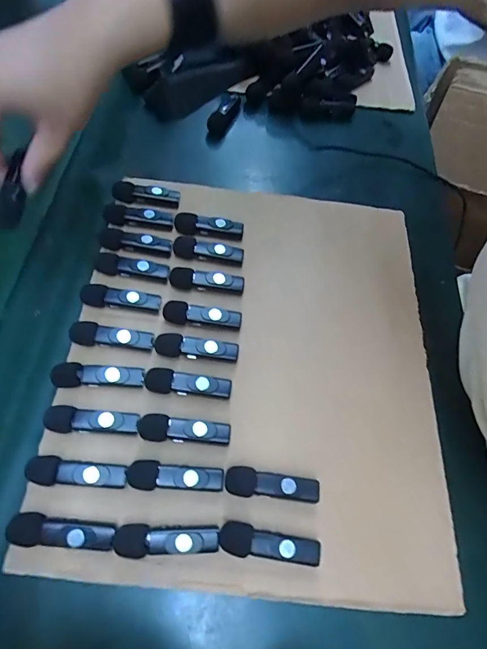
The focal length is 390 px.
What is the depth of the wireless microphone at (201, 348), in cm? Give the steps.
Edges: (153, 343), (239, 350)
Actual span parallel to the image plane ≈ 6.9 cm
Apparent span = sqrt((239 - 153)^2 + (350 - 343)^2) = 86 px
Distance from the camera = focal length * actual span / apparent span = 390 * 6.9 / 86 = 31.3 cm
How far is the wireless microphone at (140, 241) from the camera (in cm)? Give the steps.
Edges: (99, 237), (171, 247)
Actual span parallel to the image plane ≈ 6.6 cm
Apparent span = sqrt((171 - 99)^2 + (247 - 237)^2) = 73 px
Distance from the camera = focal length * actual span / apparent span = 390 * 6.6 / 73 = 35.3 cm
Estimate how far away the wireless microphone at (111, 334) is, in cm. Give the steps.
Edges: (69, 332), (154, 339)
Actual span parallel to the image plane ≈ 6.8 cm
Apparent span = sqrt((154 - 69)^2 + (339 - 332)^2) = 85 px
Distance from the camera = focal length * actual span / apparent span = 390 * 6.8 / 85 = 31.2 cm
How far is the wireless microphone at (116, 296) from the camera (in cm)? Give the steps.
Edges: (80, 294), (161, 301)
Actual span parallel to the image plane ≈ 6.8 cm
Apparent span = sqrt((161 - 80)^2 + (301 - 294)^2) = 81 px
Distance from the camera = focal length * actual span / apparent span = 390 * 6.8 / 81 = 32.7 cm
